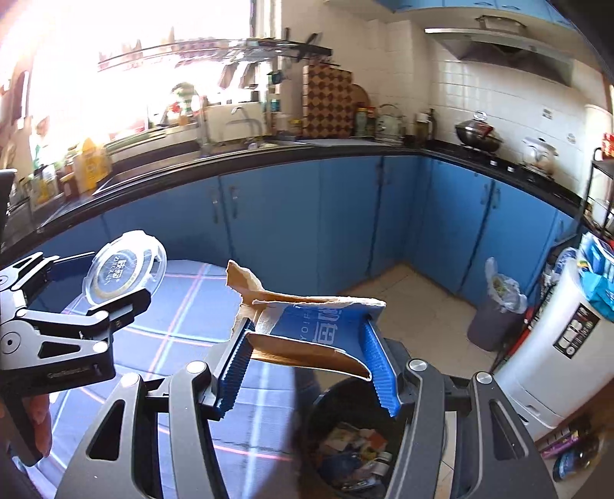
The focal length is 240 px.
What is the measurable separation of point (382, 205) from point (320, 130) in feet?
1.743

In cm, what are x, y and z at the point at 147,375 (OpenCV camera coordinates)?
(-23.0, 16.6, 25.6)

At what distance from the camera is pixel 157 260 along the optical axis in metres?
0.159

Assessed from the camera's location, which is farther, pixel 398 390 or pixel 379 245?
pixel 379 245

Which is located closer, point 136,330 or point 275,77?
point 136,330

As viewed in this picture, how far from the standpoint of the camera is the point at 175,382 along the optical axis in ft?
0.208

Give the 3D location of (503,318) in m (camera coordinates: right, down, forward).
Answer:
(0.876, 0.255, 0.753)

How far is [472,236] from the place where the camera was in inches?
39.94

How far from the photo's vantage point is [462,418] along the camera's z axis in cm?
5.5

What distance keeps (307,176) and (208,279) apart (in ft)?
1.739

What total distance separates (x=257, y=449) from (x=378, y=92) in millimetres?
1948

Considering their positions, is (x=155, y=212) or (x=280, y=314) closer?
(x=280, y=314)

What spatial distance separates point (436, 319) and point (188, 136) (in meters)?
1.573

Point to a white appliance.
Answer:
(553, 346)

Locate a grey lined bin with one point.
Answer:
(495, 311)

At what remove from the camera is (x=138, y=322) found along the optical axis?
338 mm

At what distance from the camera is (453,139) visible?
130.6 centimetres

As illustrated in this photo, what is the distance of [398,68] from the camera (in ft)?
3.778

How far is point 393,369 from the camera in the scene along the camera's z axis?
0.246 ft

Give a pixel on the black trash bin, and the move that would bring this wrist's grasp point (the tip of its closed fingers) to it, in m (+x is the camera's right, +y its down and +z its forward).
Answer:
(345,441), offset (0.085, 0.359, 0.269)
